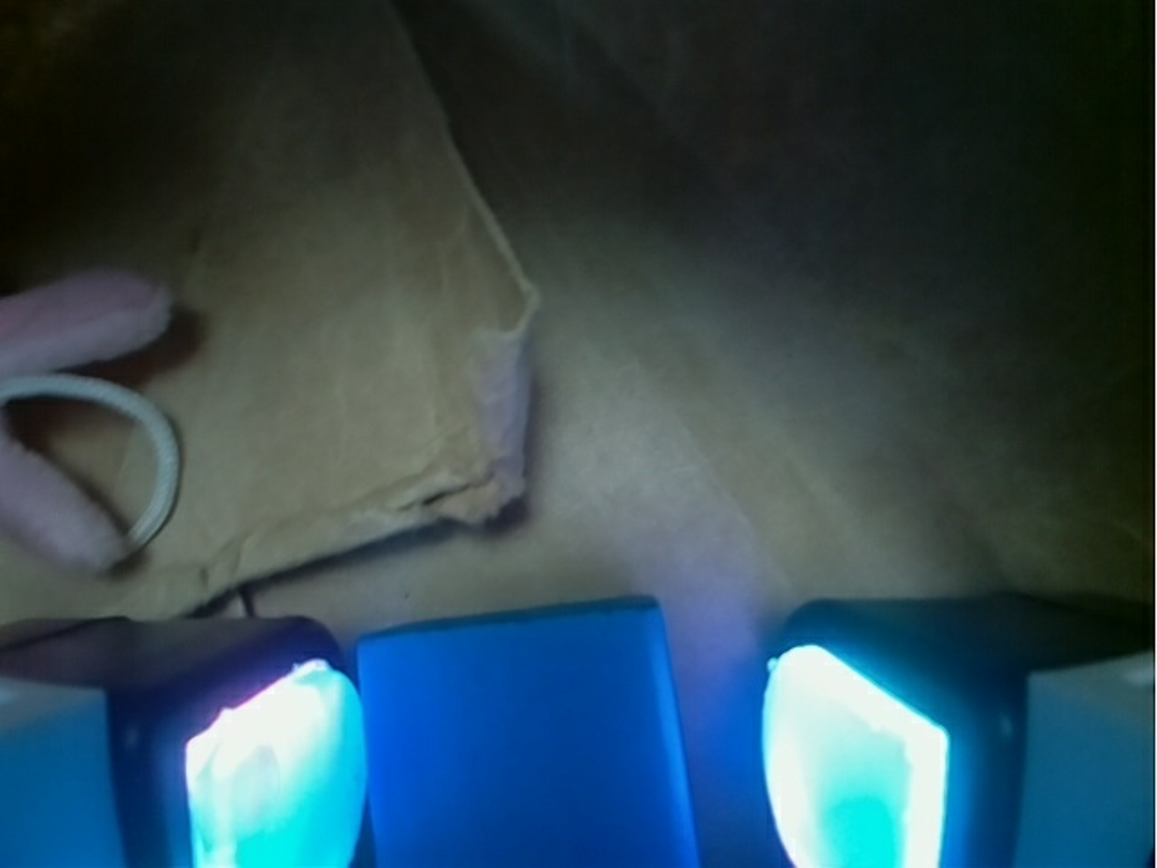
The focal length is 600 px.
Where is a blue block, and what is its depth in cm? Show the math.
Position in the image: (526, 742)
Endpoints: (368, 765), (677, 731)
Apparent size = √((677 − 368)² + (765 − 731)²) = 311 px
Real size ≈ 3.0 cm
Depth = focal length × real size / apparent size = 600 × 3.0 / 311 = 5.8 cm
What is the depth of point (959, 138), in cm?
5.4
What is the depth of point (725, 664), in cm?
6.8
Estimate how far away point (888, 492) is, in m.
0.067
